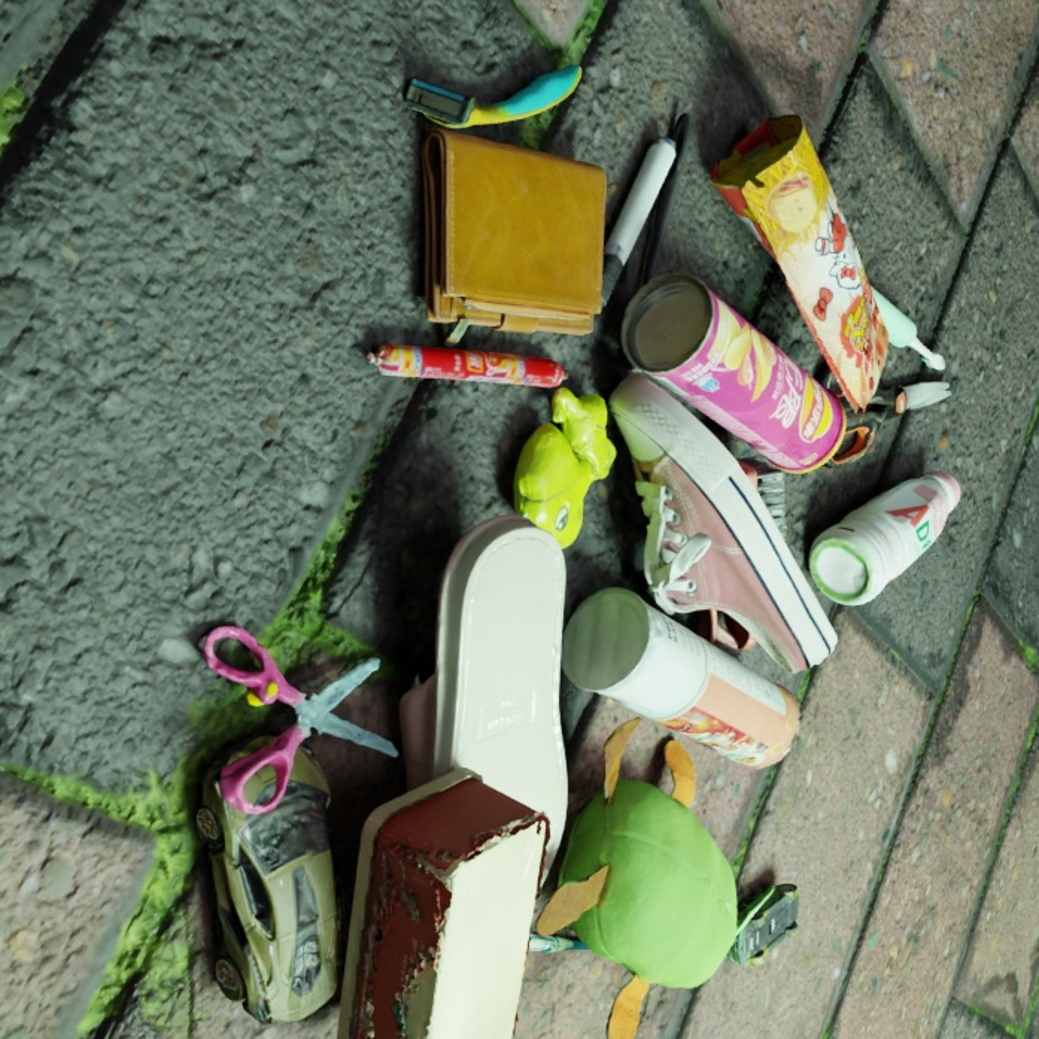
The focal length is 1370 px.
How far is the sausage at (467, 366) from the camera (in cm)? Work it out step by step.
Edge pixels: (366, 358), (566, 373)
Actual size parallel to the image plane ≈ 11.7 cm
Size in the image = √((566 − 366)² + (373 − 358)²) = 201 px
Depth = focal length × actual size / size in the image = 1370 × 11.7 / 201 = 79.7 cm
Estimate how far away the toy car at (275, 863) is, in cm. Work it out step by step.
Edge pixels: (256, 739), (278, 1023)
Actual size parallel to the image plane ≈ 15.0 cm
Size in the image = √((278 − 256)² + (1023 − 739)²) = 285 px
Depth = focal length × actual size / size in the image = 1370 × 15.0 / 285 = 72.1 cm
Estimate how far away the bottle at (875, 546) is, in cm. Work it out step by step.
Edge pixels: (820, 591), (951, 474)
Actual size parallel to the image plane ≈ 15.2 cm
Size in the image = √((951 − 820)² + (591 − 474)²) = 176 px
Depth = focal length × actual size / size in the image = 1370 × 15.2 / 176 = 118.3 cm
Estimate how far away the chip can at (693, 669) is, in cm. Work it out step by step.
Edge pixels: (567, 621), (798, 731)
Actual size parallel to the image plane ≈ 18.0 cm
Size in the image = √((798 − 567)² + (731 − 621)²) = 256 px
Depth = focal length × actual size / size in the image = 1370 × 18.0 / 256 = 96.3 cm
